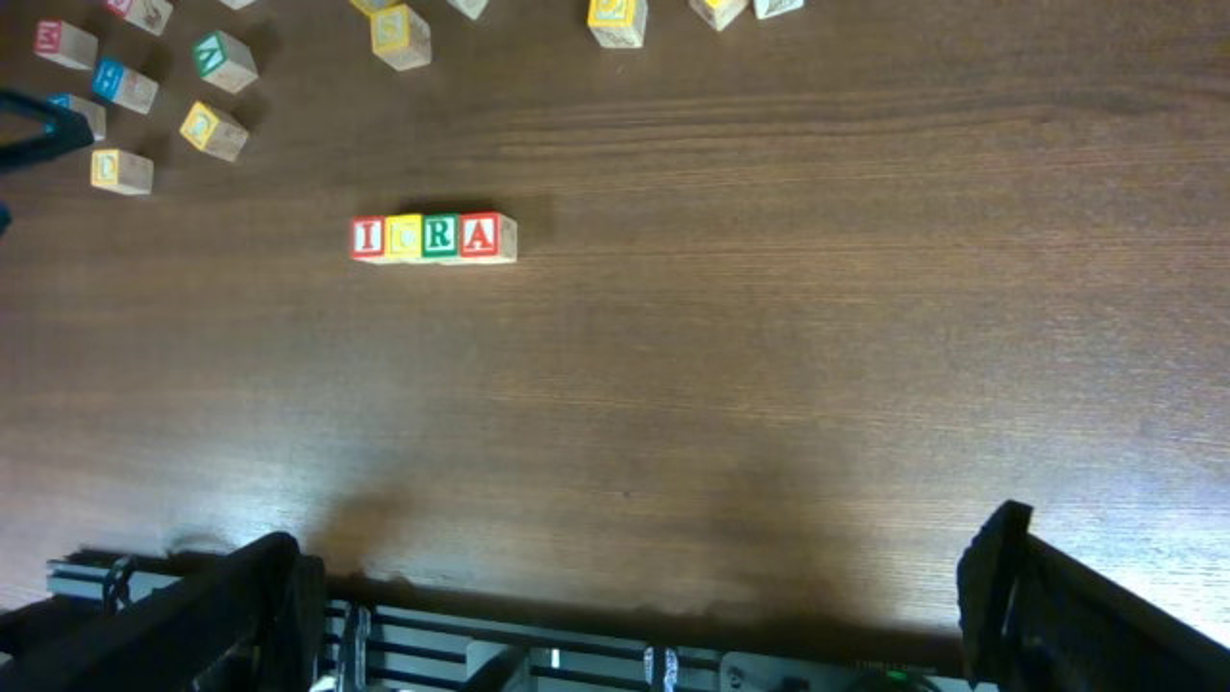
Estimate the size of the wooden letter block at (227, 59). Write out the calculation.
Physical span ≈ 4.1 cm
Edge pixels: (207, 80), (243, 44)
Apparent span = √((243 − 207)² + (80 − 44)²) = 51 px
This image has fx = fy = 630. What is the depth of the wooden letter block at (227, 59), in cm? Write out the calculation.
Distance from the camera = focal length × physical span / apparent span = 630 × 4.1 / 51 = 50.6 cm
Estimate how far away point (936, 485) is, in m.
0.372
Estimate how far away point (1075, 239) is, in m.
0.356
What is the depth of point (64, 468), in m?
0.575
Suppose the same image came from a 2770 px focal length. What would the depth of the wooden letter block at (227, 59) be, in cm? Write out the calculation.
Distance from the camera = focal length × physical span / apparent span = 2770 × 4.1 / 51 = 222.7 cm
